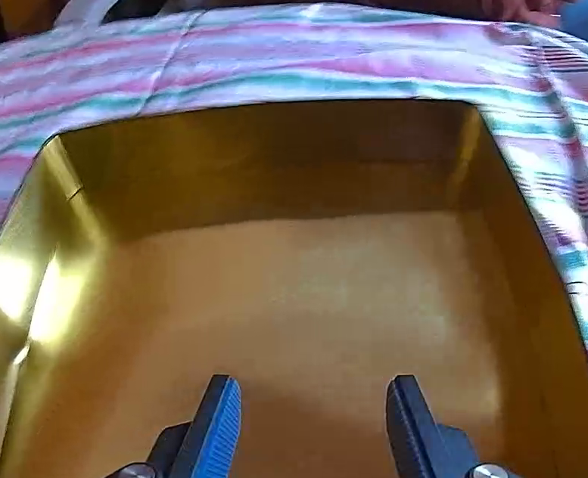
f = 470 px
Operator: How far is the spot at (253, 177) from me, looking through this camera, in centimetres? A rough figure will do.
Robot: 29 centimeters
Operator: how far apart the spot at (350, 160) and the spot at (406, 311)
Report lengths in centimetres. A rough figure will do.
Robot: 11 centimeters
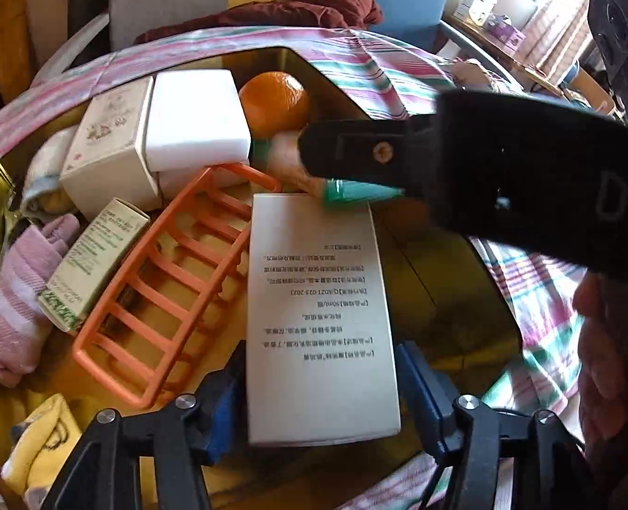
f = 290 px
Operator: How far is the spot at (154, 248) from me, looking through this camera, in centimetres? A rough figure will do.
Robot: 13 centimeters
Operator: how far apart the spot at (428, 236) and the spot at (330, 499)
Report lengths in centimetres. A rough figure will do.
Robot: 15 centimeters
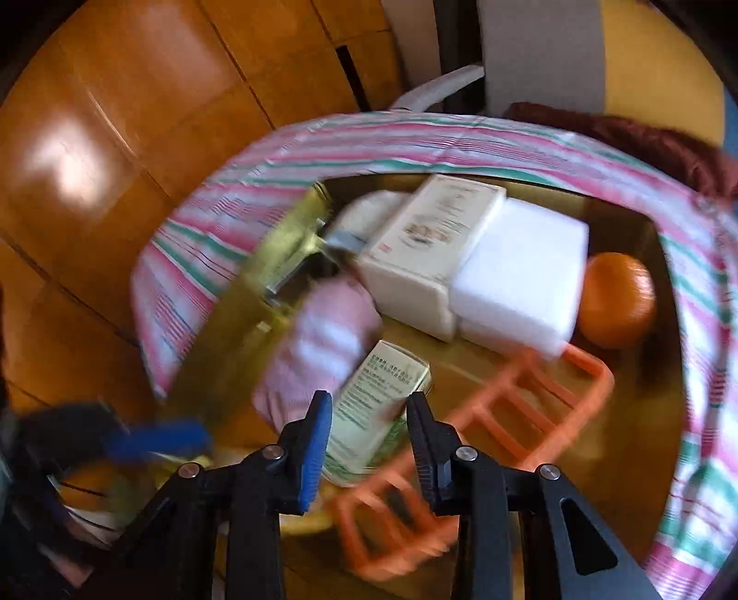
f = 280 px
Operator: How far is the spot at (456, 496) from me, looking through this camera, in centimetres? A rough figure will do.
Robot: 6 centimeters
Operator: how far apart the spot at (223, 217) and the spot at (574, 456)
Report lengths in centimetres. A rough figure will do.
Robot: 47 centimeters
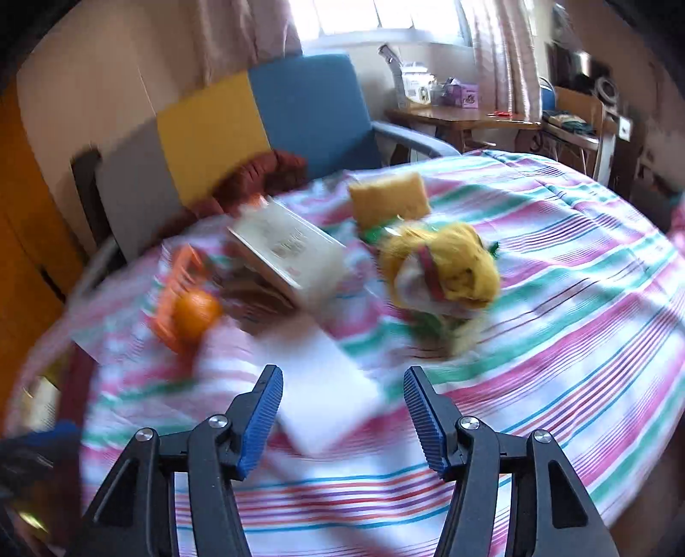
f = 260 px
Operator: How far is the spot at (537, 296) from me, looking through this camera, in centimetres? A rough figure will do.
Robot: 18 centimeters
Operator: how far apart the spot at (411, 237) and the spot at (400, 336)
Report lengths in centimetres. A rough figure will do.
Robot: 7 centimeters
